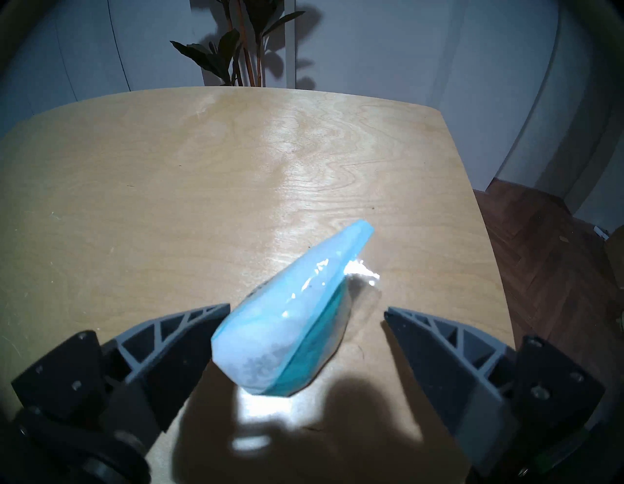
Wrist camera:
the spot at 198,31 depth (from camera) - 1017 mm
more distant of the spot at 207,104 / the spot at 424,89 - The spot at 424,89
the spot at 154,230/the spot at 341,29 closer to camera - The spot at 154,230
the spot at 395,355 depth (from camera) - 122 mm
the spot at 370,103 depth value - 319 mm
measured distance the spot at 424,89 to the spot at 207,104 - 1363 mm
